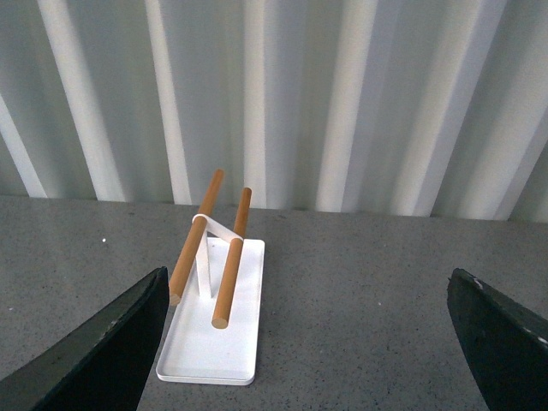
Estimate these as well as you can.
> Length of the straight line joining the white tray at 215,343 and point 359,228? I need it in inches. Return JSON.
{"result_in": 13.7}
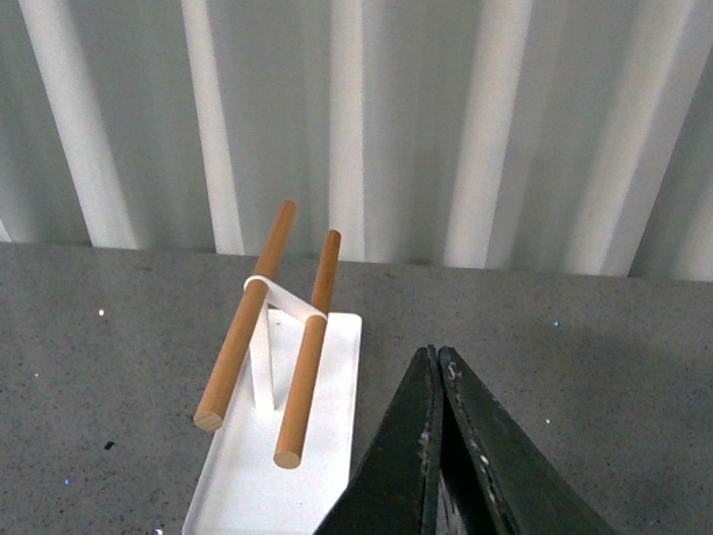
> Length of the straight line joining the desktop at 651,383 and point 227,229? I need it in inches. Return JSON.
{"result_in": 19.2}
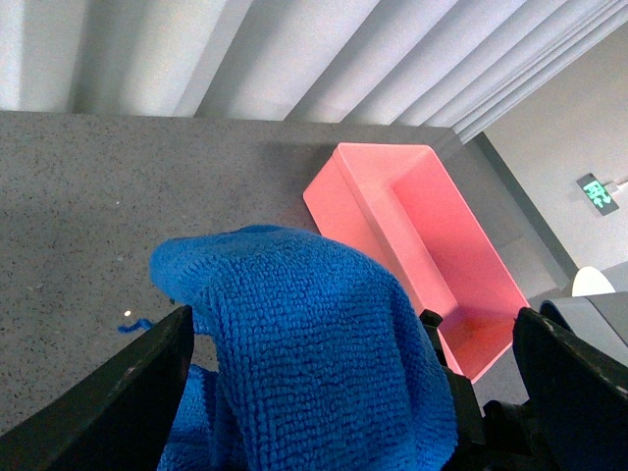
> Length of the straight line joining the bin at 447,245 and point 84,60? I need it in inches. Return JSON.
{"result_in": 22.2}
